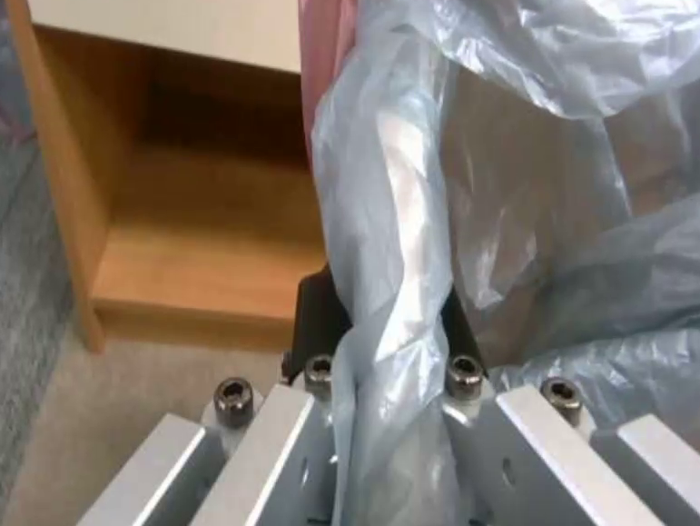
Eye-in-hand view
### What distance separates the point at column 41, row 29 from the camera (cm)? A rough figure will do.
It's 28 cm away.

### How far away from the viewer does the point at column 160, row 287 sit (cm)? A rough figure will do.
45 cm.

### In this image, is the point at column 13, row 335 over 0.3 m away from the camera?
Yes

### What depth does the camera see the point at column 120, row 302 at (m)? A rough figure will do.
It's about 0.43 m away.

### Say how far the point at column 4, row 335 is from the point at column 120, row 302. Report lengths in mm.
~146 mm

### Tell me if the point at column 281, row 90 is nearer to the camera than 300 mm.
No

